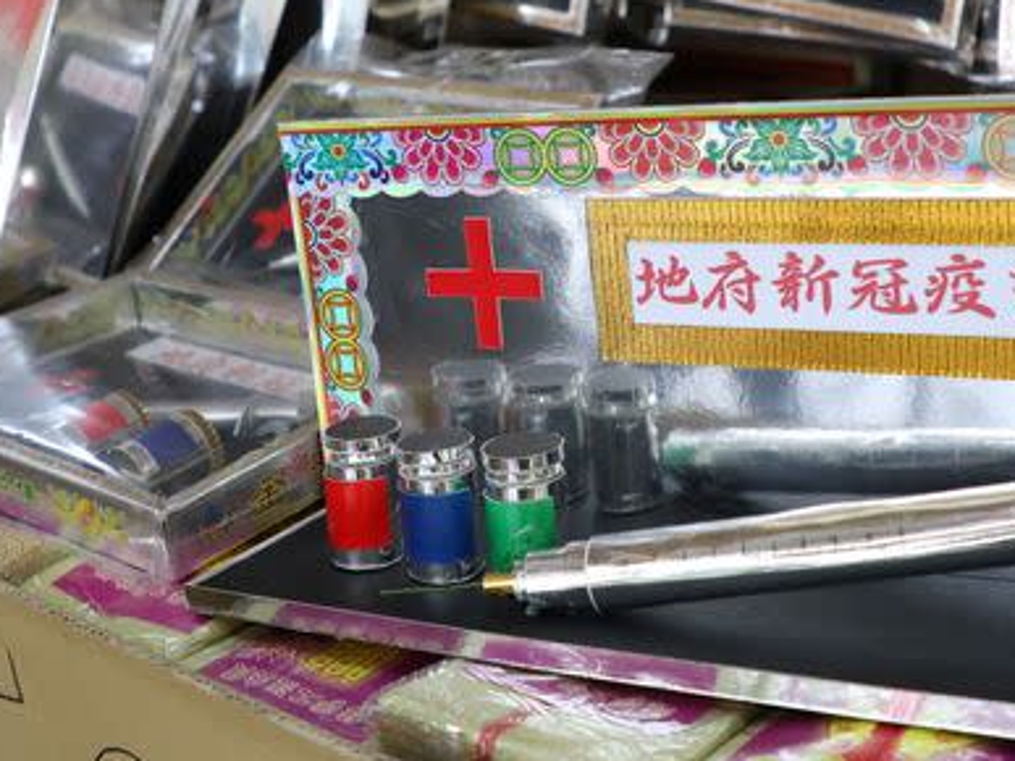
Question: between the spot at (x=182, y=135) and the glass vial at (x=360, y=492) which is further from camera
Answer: spot at (x=182, y=135)

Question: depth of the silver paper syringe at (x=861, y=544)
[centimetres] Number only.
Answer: 74.4

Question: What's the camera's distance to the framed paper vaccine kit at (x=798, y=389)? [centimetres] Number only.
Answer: 80.9

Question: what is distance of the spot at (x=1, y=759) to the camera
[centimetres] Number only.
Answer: 86.2

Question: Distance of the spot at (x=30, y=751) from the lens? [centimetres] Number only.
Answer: 84.6

